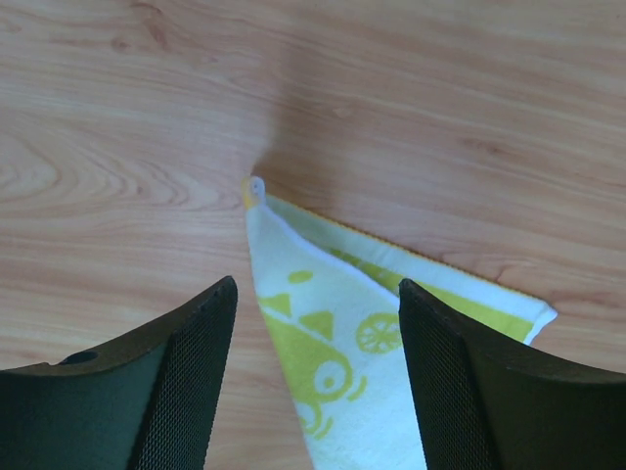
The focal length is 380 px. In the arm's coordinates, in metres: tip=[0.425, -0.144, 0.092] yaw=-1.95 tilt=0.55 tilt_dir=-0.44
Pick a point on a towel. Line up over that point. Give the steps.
Towel: pixel (327, 278)
Going straight down, the gripper lands at: (313, 232)
Gap right in the image ~ 0.009 m
Gap up in the image ~ -0.027 m
Image right, in the arm's axes = (cos(yaw), sin(yaw)) = (cos(-1.95), sin(-1.95)) = (-0.370, -0.929)
Image up, in the arm's axes = (-sin(yaw), cos(yaw)) = (0.929, -0.370)
Move = gap right * image right + gap up * image up = 0.009 * (-0.370, -0.929) + (-0.027) * (0.929, -0.370) = (-0.028, 0.002) m
Target = tip + move = (0.425, -0.144) + (-0.028, 0.002) = (0.397, -0.142) m
Distance to move = sqrt((-0.028)**2 + 0.002**2) = 0.028 m
Lined up before moving (within 0.02 m)? 0.028 >= 0.02, so no
